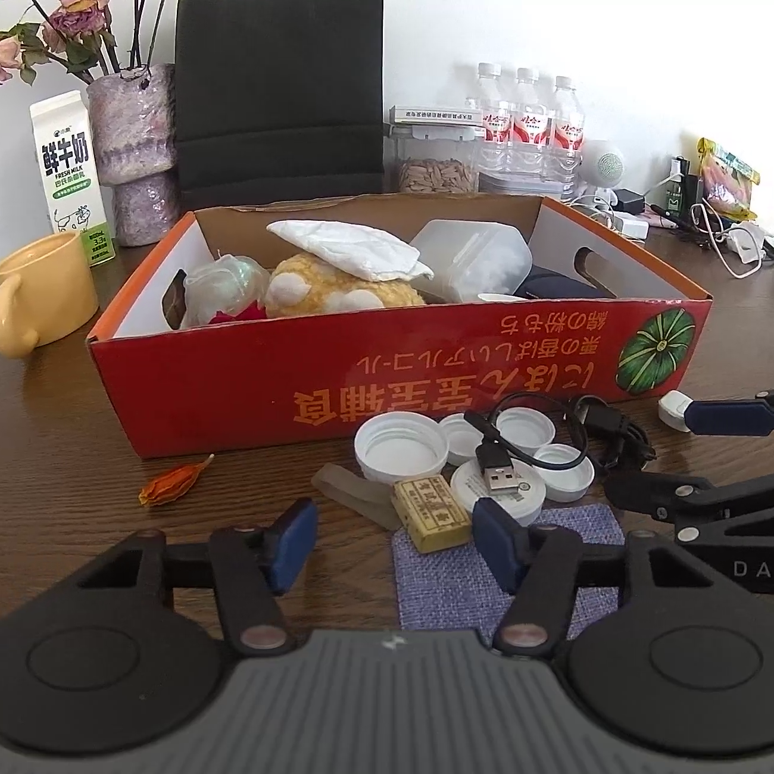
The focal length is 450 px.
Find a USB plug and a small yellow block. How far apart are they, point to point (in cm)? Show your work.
USB plug: at (496, 473), depth ≈ 17.8 cm
Small yellow block: at (431, 513), depth ≈ 16.0 cm
Offset in the image plane ≈ 3.0 cm
Depth offset = 17.8 − 16.0 = 1.8 cm
Distance = √(offset in the image plane² + depth offset²) = √(3.0² + 1.8²) = 3.5 cm
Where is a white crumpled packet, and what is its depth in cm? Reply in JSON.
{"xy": [351, 244], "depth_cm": 25.7}
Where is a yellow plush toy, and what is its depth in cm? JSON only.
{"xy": [333, 289], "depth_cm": 23.9}
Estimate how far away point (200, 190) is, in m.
0.468
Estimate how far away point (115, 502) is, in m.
0.177
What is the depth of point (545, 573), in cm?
7.8
